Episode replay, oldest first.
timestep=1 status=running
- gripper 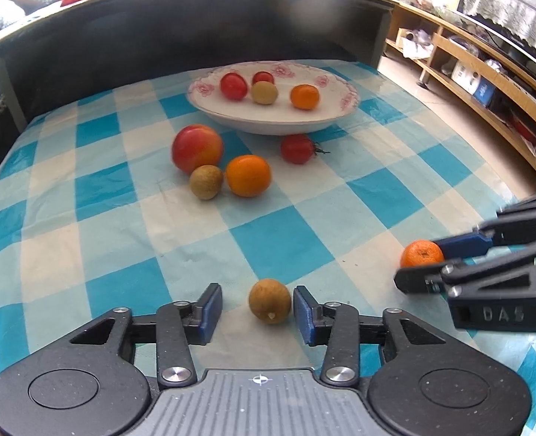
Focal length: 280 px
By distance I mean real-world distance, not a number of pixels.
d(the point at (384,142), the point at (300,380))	28.1 centimeters.
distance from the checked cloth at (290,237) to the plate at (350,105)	16.0 centimeters.
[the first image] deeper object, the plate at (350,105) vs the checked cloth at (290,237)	The plate.
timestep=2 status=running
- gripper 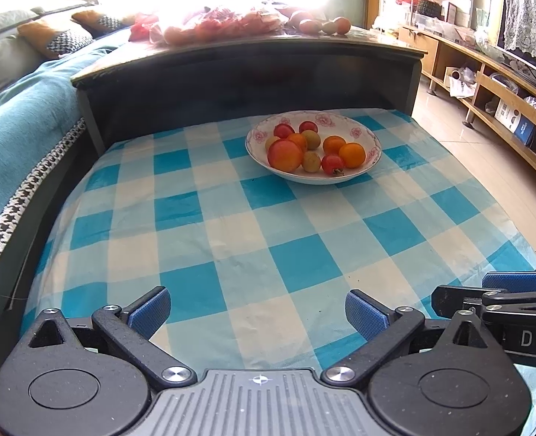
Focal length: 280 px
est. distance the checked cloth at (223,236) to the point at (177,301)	8.4 centimeters.
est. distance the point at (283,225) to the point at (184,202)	12.2 centimeters.
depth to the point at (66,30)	84.0 centimeters.
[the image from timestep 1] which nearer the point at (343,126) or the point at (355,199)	The point at (355,199).
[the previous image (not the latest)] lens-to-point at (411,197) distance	23.2 centimeters.
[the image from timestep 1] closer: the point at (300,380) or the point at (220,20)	The point at (300,380).
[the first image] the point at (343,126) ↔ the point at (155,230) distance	22.4 centimeters.
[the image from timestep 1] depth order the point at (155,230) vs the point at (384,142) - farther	The point at (384,142).
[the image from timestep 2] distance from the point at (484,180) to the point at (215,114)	95.3 centimeters.
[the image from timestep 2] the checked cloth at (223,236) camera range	28.5 centimeters.
